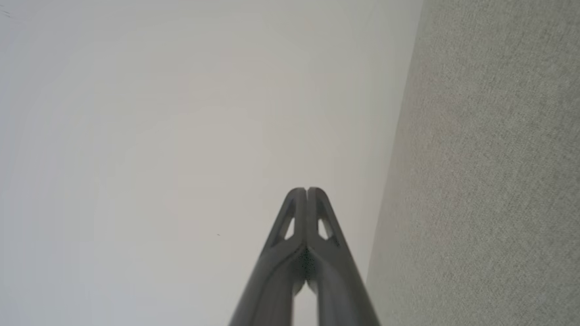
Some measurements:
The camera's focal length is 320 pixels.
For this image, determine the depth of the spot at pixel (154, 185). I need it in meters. 0.678 m.
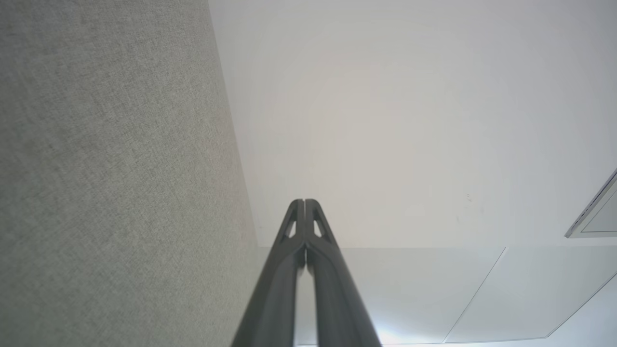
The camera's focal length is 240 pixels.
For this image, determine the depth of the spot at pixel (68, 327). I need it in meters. 0.124 m.
